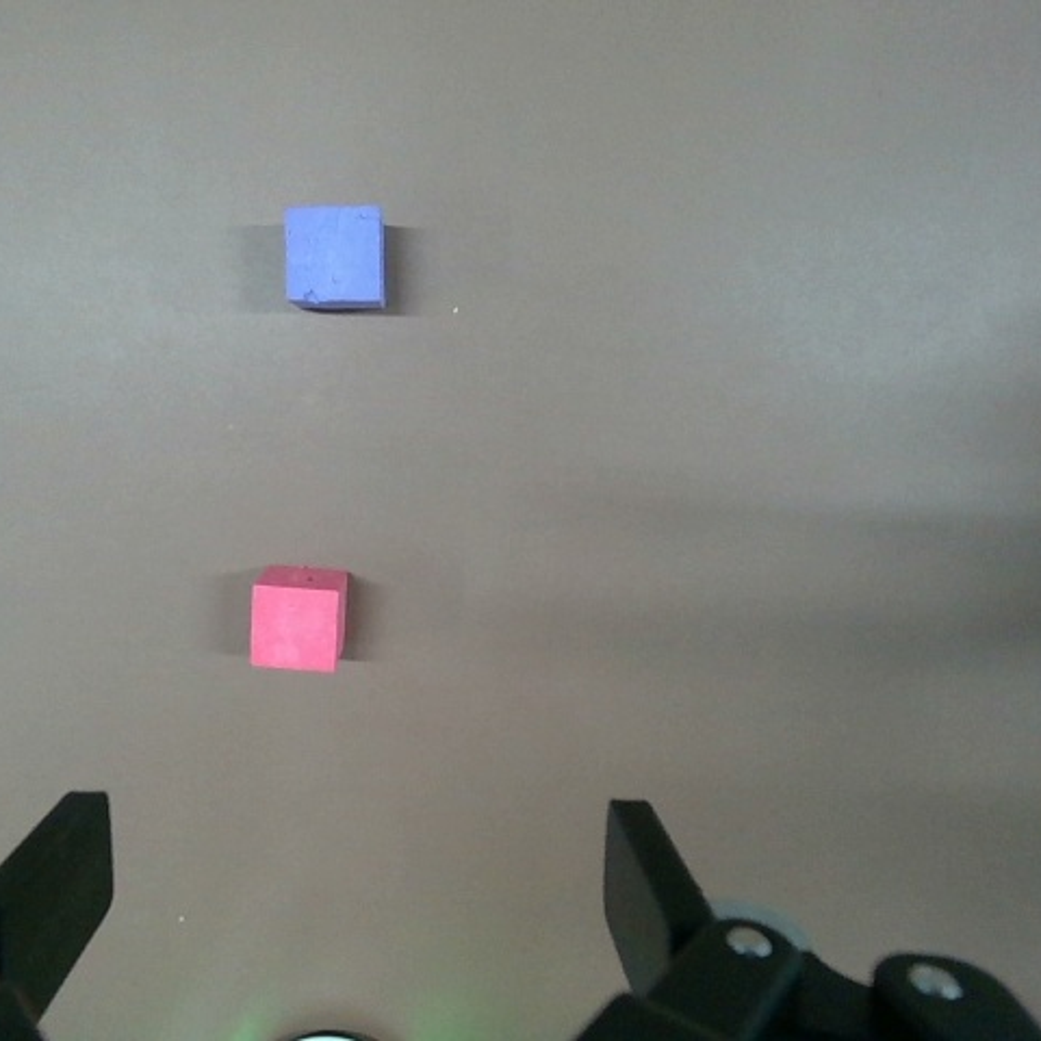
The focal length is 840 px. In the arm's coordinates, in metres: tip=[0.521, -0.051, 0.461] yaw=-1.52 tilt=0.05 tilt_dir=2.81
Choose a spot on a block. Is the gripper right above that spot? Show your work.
Block: pixel (335, 243)
Spot straight below the gripper: (410, 529)
Gap right in the image ~ -0.043 m
Gap up in the image ~ 0.193 m
Image right, in the arm's axes = (cos(yaw), sin(yaw)) = (cos(-1.52), sin(-1.52)) = (0.051, -0.999)
Image up, in the arm's axes = (-sin(yaw), cos(yaw)) = (0.999, 0.051)
Move = gap right * image right + gap up * image up = -0.043 * (0.051, -0.999) + 0.193 * (0.999, 0.051) = (0.191, 0.053) m
New position = tip + move = (0.521, -0.051) + (0.191, 0.053) = (0.712, 0.002) m
Length of the move = sqrt(0.191**2 + 0.053**2) = 0.198 m
Lined up (within 0.02 m)? 0.198 >= 0.02, so no
